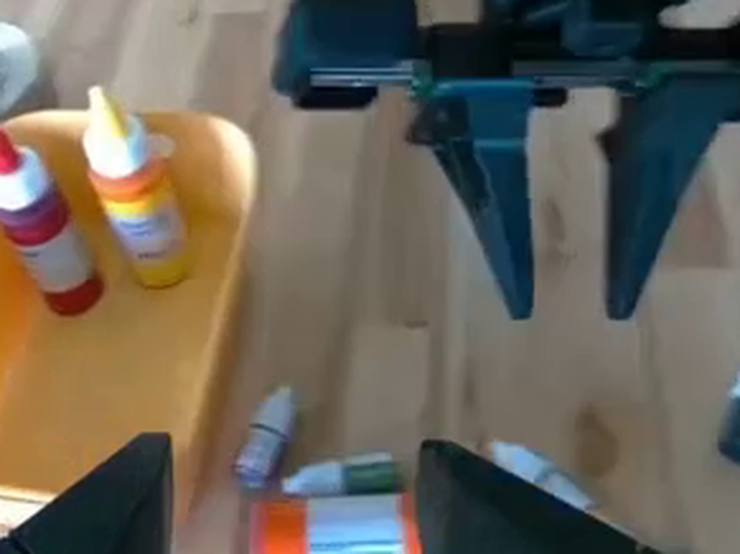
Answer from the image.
### Tell me which of the surface at 540,113 and the surface at 67,344 is more distant from the lens. Use a full sentence.
Comparing the surface at 540,113 with the surface at 67,344, the object at greater depth is the surface at 540,113.

### How far into the scene is the surface at 296,385, counting from the camera? Give it in cm. Roughly is fine. Use a full sentence.
The surface at 296,385 lies at roughly 40 cm from the camera.

### Would you say the surface at 418,161 or the surface at 26,138 is farther from the camera? Use a full sentence.
For the surface at 418,161 versus the surface at 26,138, the deeper object is the surface at 418,161.

### Give me the depth of the surface at 438,57. Give it in cm. Roughly is fine. Use a full sentence.
Measured from the camera, the surface at 438,57 is 27 cm away.

### How far from the camera would you say the surface at 169,382 is? Give it in cm. Roughly is fine. Use a full sentence.
Relative to the camera, the surface at 169,382 sits at a depth of 40 cm.

### What distance is there between the surface at 438,57 and the surface at 418,161? Give it in cm. Roughly is fine. Use a full sentence.
The 3D distance between the surface at 438,57 and the surface at 418,161 comes to 22 cm.

